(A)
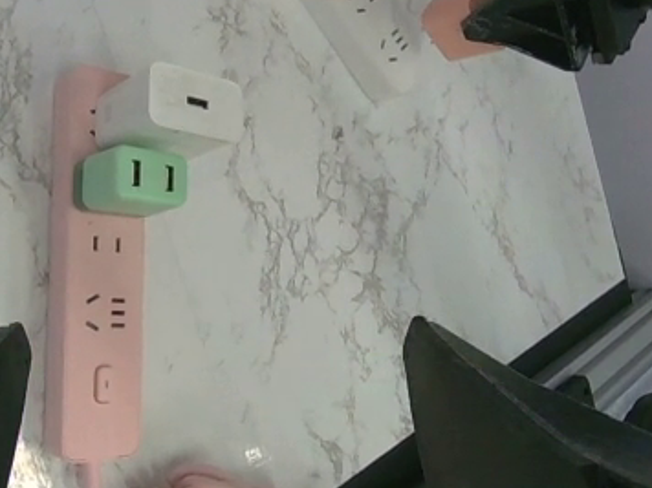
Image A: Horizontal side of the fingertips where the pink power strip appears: left
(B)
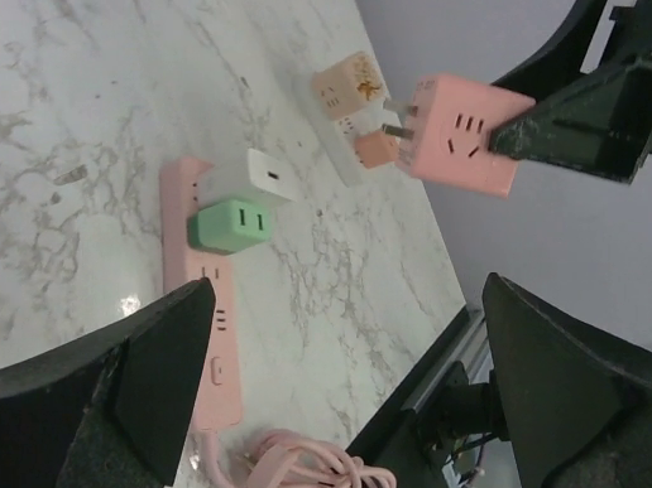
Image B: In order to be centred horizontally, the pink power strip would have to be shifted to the right.
